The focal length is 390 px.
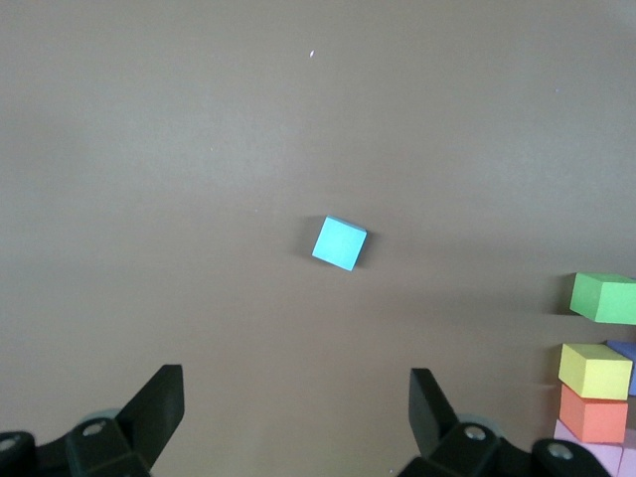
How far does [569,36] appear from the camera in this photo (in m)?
0.544

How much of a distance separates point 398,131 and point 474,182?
0.450 feet

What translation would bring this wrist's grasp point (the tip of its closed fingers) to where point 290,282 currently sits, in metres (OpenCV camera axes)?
(-0.038, 0.001, 0.450)

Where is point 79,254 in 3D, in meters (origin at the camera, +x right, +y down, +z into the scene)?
(-0.396, 0.020, 0.626)

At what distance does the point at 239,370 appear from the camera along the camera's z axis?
0.639 m

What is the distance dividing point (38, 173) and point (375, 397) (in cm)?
65.5

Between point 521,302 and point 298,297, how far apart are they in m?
0.350

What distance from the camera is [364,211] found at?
0.593 metres

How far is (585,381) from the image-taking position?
55.3 centimetres

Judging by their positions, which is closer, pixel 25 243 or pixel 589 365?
pixel 589 365

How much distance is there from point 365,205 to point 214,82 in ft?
0.962

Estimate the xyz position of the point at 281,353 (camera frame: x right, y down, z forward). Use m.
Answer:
(-0.065, 0.181, 0.631)

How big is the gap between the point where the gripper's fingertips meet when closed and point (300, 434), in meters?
0.552

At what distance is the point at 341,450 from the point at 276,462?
4.49 inches

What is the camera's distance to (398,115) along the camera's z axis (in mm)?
571

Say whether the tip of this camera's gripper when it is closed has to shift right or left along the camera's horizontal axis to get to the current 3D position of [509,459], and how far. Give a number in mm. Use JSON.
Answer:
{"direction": "right", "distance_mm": 60}

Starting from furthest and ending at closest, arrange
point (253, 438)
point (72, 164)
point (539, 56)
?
point (253, 438) → point (72, 164) → point (539, 56)

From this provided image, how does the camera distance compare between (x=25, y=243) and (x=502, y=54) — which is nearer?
(x=502, y=54)

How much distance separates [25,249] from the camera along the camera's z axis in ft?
2.065

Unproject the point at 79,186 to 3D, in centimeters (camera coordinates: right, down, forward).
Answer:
(-38.5, -9.0, 61.0)

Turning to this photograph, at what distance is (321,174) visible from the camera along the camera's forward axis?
1.930 ft

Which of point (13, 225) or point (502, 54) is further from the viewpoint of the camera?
point (13, 225)

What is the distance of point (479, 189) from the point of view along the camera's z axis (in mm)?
579

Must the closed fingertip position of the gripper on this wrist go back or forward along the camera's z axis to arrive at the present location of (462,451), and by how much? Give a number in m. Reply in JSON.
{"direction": "back", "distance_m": 0.067}

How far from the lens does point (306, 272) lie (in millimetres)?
610

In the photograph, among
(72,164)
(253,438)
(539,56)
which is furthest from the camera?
(253,438)

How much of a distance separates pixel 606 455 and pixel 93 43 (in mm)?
992
